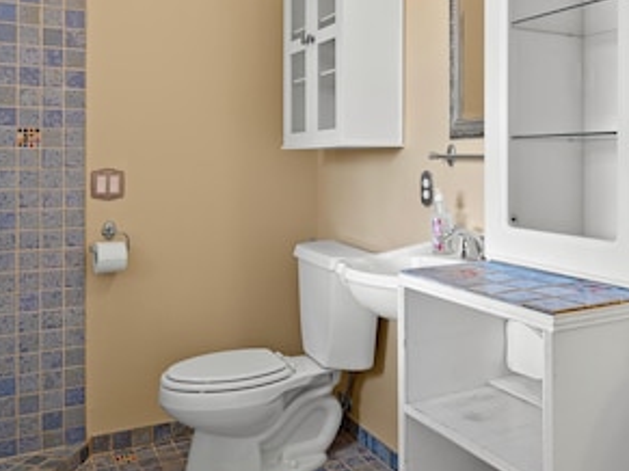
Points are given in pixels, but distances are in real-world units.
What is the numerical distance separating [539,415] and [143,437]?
181cm

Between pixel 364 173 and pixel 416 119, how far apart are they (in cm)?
42

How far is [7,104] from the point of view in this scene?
8.40 ft

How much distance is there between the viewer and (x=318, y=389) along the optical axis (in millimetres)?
2600

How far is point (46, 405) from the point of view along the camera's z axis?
107 inches

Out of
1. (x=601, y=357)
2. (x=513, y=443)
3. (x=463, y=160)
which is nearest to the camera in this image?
(x=601, y=357)

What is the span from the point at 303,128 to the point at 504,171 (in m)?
1.24

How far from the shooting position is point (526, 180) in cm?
153

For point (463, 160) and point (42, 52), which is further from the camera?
point (42, 52)

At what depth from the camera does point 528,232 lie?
1481 mm

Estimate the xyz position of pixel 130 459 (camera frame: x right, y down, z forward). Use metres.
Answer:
(-0.68, 0.83, 2.78)

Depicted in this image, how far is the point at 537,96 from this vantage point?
4.98 ft

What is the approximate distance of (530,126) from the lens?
5.00 feet

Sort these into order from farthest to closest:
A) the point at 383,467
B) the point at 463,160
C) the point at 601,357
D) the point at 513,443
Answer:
the point at 383,467 > the point at 463,160 > the point at 513,443 > the point at 601,357

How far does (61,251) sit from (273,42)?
3.90 feet

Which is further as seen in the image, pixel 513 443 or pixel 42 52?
pixel 42 52

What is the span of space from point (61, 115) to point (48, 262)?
1.80ft

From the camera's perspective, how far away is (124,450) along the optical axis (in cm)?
283

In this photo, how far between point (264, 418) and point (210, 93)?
1.29 metres

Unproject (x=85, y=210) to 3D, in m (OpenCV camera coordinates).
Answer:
(-0.86, -0.11, 2.70)

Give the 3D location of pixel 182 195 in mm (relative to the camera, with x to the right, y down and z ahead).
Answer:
(-521, -173, 2830)

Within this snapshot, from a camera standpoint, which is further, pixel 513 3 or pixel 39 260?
pixel 39 260

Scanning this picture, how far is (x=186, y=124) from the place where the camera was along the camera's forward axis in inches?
110
